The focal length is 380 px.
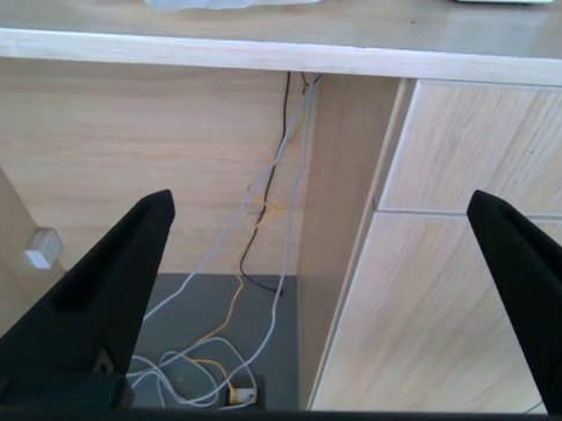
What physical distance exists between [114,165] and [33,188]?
23.7 cm

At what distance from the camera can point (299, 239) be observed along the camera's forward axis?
43.33 inches

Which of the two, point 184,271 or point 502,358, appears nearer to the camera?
point 502,358

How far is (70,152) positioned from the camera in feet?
3.035

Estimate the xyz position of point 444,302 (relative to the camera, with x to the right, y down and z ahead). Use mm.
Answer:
(194, 110, 451)

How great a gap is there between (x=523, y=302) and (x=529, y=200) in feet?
0.913

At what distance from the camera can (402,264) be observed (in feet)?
1.306

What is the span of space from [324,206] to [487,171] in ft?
1.099

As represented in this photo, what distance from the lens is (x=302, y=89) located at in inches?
30.75

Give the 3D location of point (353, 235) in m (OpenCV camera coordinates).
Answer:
(0.074, 0.027, 0.392)

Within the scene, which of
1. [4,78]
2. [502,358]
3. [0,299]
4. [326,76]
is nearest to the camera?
[502,358]

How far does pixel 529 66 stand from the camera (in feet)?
0.801

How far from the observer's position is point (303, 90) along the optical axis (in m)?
0.778

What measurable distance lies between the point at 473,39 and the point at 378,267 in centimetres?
22.7

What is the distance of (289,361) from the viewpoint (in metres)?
1.063

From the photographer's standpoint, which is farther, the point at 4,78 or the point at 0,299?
the point at 0,299

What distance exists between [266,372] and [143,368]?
1.083ft

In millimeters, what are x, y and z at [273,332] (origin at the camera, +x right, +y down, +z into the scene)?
(-17, 353, 1112)

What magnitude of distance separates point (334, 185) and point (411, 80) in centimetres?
28.9

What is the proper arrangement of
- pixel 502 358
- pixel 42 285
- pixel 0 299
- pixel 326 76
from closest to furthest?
pixel 502 358 < pixel 326 76 < pixel 0 299 < pixel 42 285

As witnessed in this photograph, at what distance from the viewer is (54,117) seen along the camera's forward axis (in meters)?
0.861

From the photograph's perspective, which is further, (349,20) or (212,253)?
(212,253)

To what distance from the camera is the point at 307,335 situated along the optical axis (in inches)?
32.96
